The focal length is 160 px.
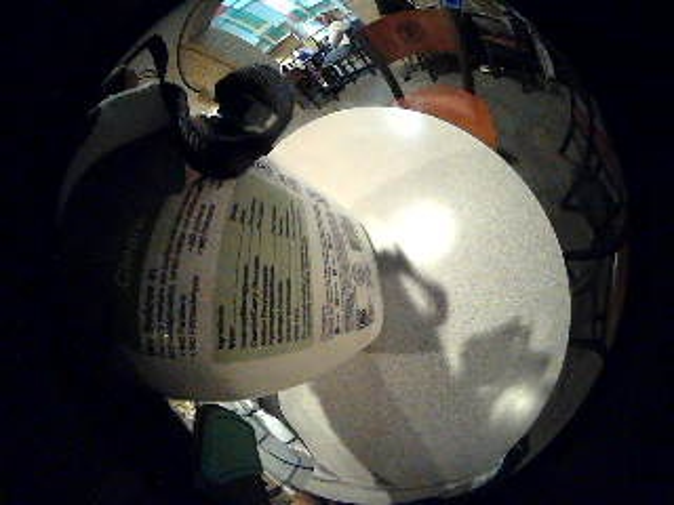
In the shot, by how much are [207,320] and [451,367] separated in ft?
0.34

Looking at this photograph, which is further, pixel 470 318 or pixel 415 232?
pixel 415 232

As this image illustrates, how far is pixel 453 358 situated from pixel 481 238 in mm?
66

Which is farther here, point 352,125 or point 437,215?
point 352,125

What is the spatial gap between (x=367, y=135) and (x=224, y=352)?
183 mm

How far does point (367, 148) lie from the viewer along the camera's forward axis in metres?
0.14

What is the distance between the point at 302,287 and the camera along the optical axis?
0.04 meters

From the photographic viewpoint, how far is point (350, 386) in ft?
0.28

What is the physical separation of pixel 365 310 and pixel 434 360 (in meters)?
0.05

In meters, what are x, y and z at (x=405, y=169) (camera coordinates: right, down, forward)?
(0.047, -0.056, 0.107)

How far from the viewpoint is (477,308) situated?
0.06 metres

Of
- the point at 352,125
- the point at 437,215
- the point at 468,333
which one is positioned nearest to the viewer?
the point at 468,333

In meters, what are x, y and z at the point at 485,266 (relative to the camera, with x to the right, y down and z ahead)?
(0.075, 0.012, 0.064)

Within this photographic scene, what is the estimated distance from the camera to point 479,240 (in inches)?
2.71

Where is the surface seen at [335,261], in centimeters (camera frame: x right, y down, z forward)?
(-0.2, 0.7, 6.2)

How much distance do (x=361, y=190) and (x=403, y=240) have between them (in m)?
0.06

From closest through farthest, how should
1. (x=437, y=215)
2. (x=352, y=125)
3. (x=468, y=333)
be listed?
1. (x=468, y=333)
2. (x=437, y=215)
3. (x=352, y=125)

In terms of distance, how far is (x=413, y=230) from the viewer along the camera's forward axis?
0.09m

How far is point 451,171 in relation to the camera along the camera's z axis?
0.280 feet

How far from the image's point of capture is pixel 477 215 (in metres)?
0.07

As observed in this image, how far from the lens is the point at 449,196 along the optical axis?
0.276 ft

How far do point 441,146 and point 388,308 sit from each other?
0.12 meters
